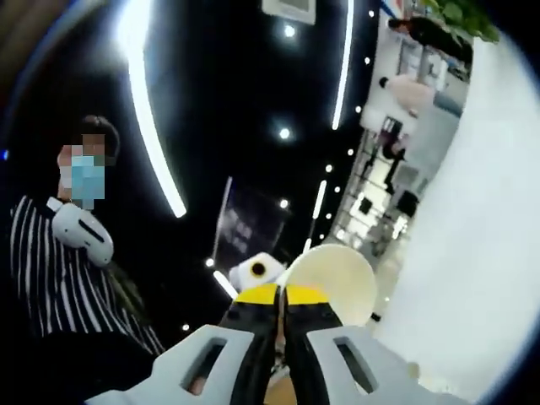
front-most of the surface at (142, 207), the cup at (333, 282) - the cup at (333, 282)
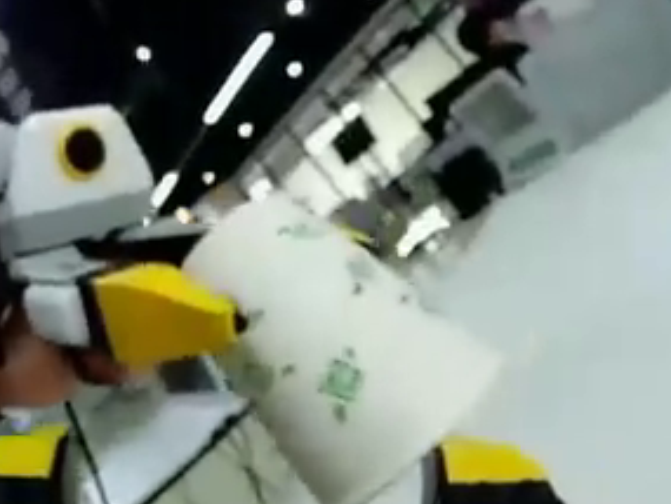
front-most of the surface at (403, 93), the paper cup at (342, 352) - the paper cup at (342, 352)
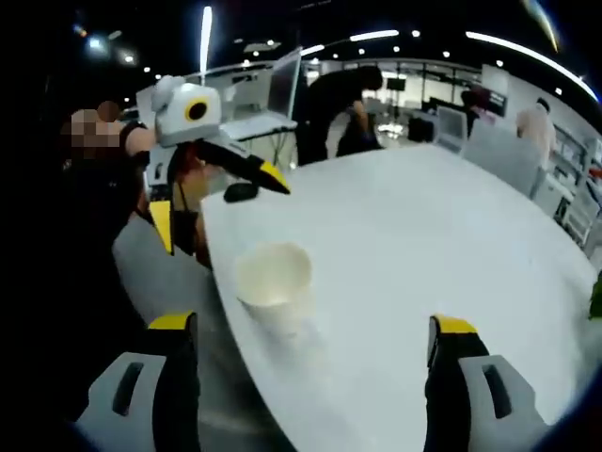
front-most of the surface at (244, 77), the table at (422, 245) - the table at (422, 245)
